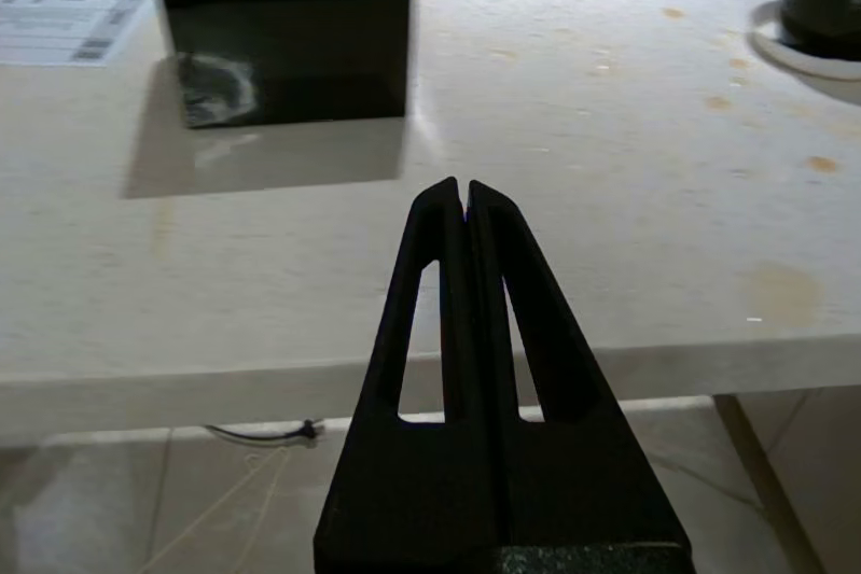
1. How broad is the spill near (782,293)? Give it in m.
The spill near (782,293): about 0.036m.
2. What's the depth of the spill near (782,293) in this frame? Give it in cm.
It's about 32.3cm away.
